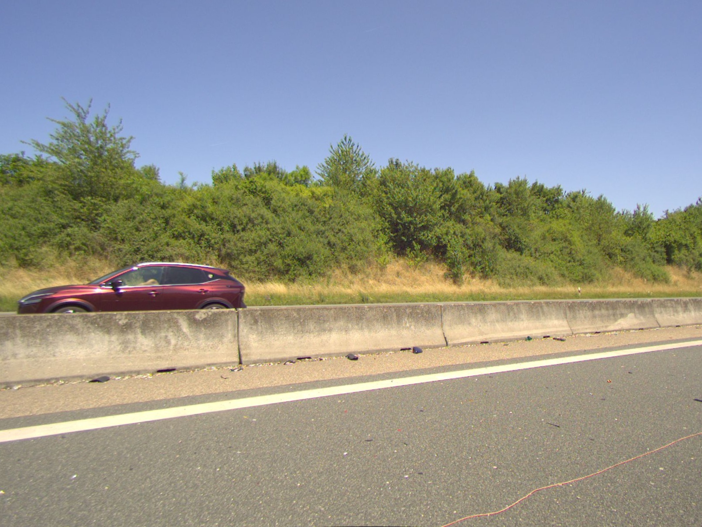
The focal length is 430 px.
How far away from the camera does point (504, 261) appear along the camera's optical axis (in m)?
39.6

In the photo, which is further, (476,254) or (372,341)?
(476,254)

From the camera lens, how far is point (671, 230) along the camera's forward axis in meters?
60.1

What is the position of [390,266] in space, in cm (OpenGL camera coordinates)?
(318, -26, -3440)

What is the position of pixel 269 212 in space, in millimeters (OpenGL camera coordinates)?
(-5854, 3534, -31552)

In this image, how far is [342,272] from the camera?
31.6 meters

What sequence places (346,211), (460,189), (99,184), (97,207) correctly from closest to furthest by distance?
1. (97,207)
2. (99,184)
3. (346,211)
4. (460,189)

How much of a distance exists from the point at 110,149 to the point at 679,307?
3066 cm

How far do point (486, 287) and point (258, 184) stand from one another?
18.7 m

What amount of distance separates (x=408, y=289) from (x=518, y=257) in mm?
16134

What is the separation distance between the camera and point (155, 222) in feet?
90.0

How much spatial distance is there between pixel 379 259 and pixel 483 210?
1595 centimetres

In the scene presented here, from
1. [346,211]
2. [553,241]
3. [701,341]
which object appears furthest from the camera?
[553,241]

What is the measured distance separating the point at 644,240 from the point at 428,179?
1432 inches

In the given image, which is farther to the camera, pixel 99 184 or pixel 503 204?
pixel 503 204

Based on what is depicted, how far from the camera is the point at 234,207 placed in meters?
29.7

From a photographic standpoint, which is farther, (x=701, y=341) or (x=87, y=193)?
(x=87, y=193)

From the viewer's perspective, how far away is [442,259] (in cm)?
3851

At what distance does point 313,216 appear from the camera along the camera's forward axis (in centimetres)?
3299

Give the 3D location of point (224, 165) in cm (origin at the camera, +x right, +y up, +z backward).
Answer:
(-1318, 982, -4604)

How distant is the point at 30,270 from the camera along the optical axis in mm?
22828

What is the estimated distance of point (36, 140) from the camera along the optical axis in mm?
27517

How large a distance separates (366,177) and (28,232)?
27762 mm
